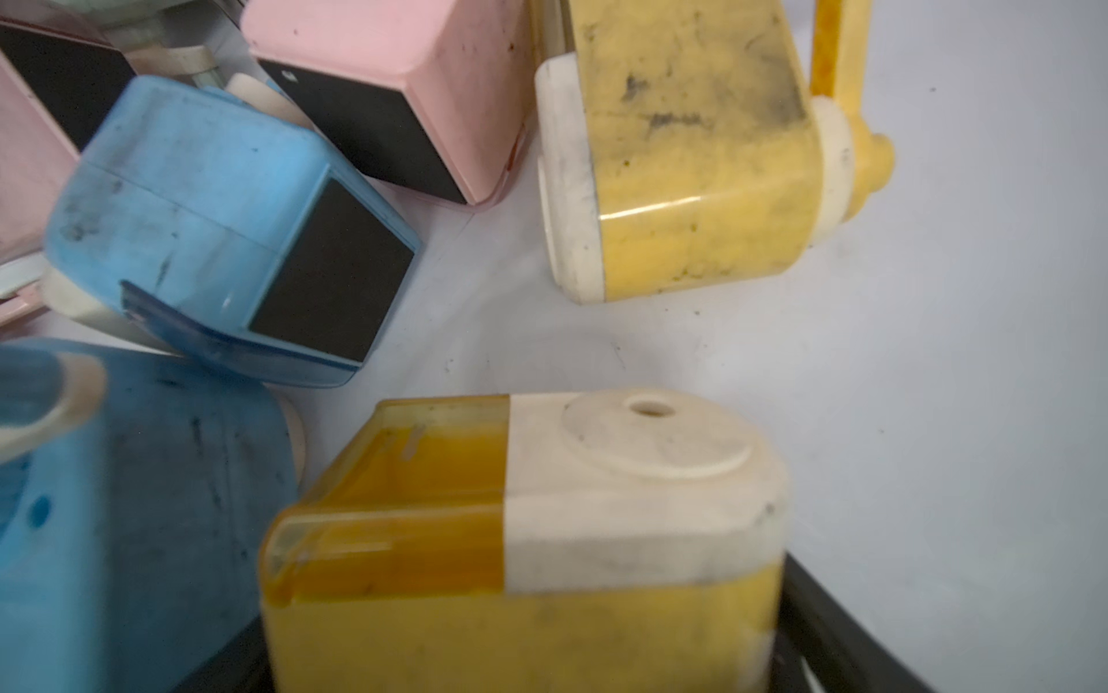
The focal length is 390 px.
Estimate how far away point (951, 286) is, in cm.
10.7
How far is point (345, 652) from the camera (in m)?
0.06
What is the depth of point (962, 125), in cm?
11.3
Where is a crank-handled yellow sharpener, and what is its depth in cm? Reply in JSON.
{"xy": [691, 168], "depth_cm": 8.2}
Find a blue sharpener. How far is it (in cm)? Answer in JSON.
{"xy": [229, 229], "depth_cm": 8.4}
